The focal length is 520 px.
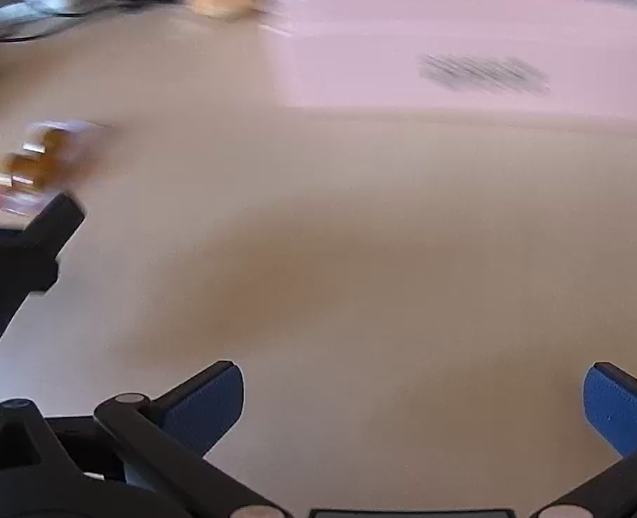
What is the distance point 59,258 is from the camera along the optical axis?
0.785ft

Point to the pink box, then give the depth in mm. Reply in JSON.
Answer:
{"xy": [489, 64], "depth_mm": 213}

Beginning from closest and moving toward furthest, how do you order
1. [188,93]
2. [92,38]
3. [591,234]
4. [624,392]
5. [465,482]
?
[624,392], [465,482], [591,234], [188,93], [92,38]

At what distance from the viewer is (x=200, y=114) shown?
0.289m

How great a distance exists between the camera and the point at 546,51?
199mm

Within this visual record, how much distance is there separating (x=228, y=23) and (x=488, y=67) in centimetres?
22.5

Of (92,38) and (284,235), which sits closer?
(284,235)

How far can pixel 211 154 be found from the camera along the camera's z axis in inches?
10.34

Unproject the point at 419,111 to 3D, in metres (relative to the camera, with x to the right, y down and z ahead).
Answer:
(0.048, -0.072, 0.246)

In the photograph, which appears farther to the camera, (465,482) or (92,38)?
(92,38)

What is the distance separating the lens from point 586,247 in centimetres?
18.3

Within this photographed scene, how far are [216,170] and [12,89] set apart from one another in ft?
0.938

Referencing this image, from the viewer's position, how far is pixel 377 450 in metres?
0.156

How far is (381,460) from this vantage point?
0.153m

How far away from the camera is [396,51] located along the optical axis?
0.223 m

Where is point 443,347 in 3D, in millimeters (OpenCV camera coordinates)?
(42, 30, 172)

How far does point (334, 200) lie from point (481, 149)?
0.071 m
